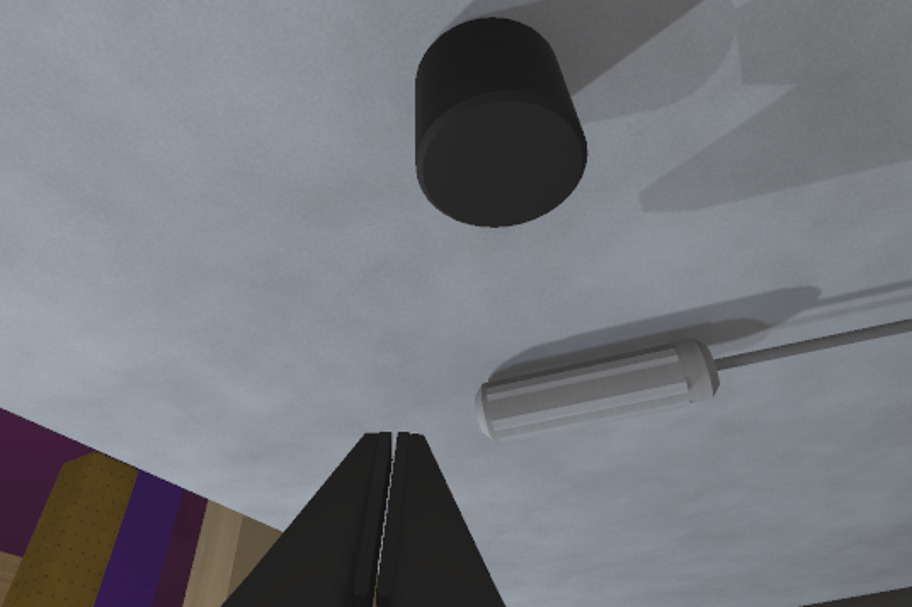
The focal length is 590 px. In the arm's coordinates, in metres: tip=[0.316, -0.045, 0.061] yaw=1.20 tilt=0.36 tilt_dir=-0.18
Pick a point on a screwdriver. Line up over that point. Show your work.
Screwdriver: at (645, 380)
Going straight down, the gripper lands at: (399, 247)
Gap right in the image: about 0.073 m
Gap up in the image: about -0.044 m
Image right, in the arm's axes = (cos(yaw), sin(yaw)) = (cos(1.20), sin(1.20)) = (0.362, 0.932)
Image up, in the arm's axes = (-sin(yaw), cos(yaw)) = (-0.932, 0.362)
Move = gap right * image right + gap up * image up = 0.073 * (0.362, 0.932) + (-0.044) * (-0.932, 0.362) = (0.067, 0.052) m
Goal = tip + move = (0.316, -0.045) + (0.067, 0.052) = (0.383, 0.007) m
Length of the move = sqrt(0.067^2 + 0.052^2) = 0.085 m
Lined up already (within 0.02 m)? 0.085 >= 0.02, so no
